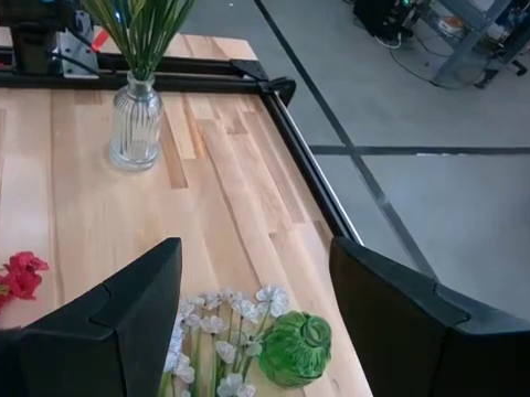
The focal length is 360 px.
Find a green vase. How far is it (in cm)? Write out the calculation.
Pixel: (295, 356)
Edge pixels: (262, 343), (330, 357)
Apparent size = sqrt((330 - 262)^2 + (357 - 343)^2) = 69 px
True size: about 6.5 cm
Distance from the camera = focal length * true size / apparent size = 360 * 6.5 / 69 = 33.9 cm
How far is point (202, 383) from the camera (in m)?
0.336
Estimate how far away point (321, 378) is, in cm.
37.3
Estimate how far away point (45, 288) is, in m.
0.354
